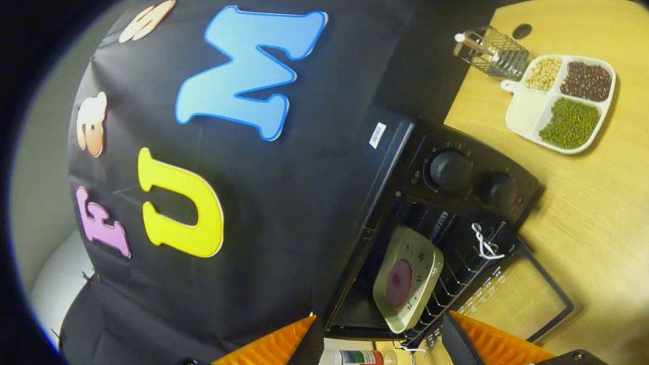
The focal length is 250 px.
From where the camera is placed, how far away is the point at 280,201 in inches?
23.41

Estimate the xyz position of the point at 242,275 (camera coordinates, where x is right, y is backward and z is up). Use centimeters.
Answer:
(-25.6, -66.4, -29.8)

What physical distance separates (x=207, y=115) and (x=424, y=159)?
1.683ft

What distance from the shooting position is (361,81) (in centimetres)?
47.5

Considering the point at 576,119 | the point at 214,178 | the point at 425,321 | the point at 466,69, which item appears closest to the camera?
the point at 576,119

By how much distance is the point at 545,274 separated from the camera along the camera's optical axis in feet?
0.440

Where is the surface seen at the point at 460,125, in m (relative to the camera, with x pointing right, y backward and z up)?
(0.265, -0.436, 0.142)

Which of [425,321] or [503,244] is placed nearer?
[503,244]

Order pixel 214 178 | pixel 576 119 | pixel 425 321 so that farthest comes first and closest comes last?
pixel 214 178 > pixel 425 321 > pixel 576 119

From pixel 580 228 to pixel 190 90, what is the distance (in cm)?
74.1

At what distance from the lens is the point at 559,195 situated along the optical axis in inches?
6.95

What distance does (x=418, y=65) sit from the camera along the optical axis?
1.470ft

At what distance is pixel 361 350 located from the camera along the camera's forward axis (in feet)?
1.203

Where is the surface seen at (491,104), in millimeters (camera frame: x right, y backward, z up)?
(279, -345, 171)

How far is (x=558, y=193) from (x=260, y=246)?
0.655 m

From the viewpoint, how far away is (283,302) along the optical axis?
67.5cm

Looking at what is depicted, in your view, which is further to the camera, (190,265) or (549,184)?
(190,265)

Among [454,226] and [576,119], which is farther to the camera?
[454,226]

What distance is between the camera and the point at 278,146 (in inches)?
21.38

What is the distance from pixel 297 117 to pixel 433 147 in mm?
383

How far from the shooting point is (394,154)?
0.629ft

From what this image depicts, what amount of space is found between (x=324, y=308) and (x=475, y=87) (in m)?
0.526

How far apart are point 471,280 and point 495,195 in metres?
0.109
